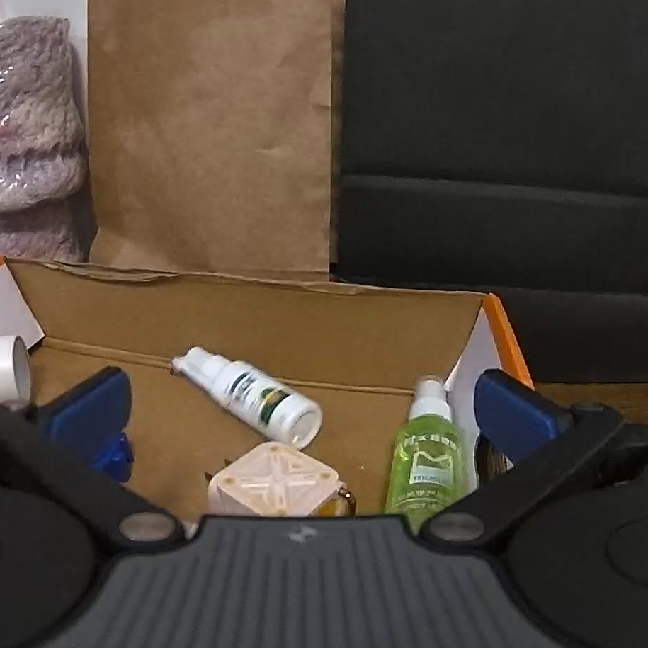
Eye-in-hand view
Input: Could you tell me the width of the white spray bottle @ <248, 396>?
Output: 2.9 centimeters
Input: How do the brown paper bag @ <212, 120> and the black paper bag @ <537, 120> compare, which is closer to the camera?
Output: The black paper bag
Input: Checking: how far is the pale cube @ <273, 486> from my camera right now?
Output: 19.5 centimeters
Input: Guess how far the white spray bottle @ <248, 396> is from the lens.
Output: 26.7 centimeters
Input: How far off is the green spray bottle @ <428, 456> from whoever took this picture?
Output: 21.3 centimeters
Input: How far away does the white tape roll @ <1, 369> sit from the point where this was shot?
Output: 25.9 centimeters
